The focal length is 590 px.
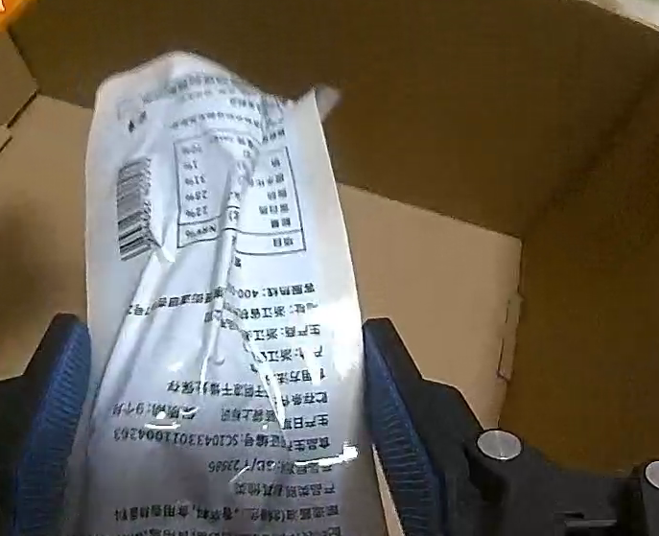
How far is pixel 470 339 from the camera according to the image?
24.1 cm

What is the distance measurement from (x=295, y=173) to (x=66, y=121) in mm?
201

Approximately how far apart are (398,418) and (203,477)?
34 mm

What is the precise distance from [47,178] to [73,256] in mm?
48

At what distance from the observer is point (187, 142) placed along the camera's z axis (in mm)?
123

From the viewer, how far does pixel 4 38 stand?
0.243 m

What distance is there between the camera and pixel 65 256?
0.781ft

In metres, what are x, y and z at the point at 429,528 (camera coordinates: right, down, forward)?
(0.015, 0.037, 0.077)

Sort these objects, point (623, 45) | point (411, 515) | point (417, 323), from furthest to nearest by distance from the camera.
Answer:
1. point (417, 323)
2. point (623, 45)
3. point (411, 515)

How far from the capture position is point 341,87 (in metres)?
0.224

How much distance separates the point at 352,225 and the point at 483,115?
78mm

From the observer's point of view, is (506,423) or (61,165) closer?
(506,423)

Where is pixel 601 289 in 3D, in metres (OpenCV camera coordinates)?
(0.089, 0.009, 0.178)

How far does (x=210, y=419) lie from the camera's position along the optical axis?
0.100 meters

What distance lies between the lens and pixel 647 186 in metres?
0.165

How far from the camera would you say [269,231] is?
0.118 m

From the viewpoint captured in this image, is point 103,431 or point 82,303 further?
point 82,303

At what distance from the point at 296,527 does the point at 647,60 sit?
6.96 inches

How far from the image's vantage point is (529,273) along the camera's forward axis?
24.2cm

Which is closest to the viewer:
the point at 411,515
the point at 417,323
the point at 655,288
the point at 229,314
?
the point at 411,515

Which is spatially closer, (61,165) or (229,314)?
(229,314)

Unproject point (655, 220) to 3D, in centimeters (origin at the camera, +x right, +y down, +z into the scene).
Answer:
(9.8, -1.0, 15.6)

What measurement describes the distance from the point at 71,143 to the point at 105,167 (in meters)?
0.164
